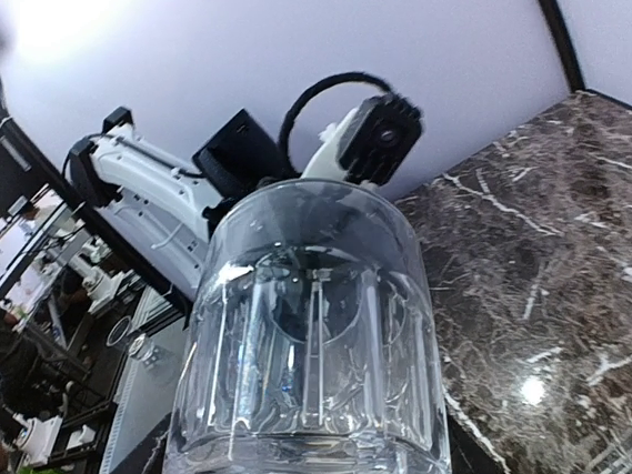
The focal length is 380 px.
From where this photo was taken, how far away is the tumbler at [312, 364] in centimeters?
around 7.8 cm
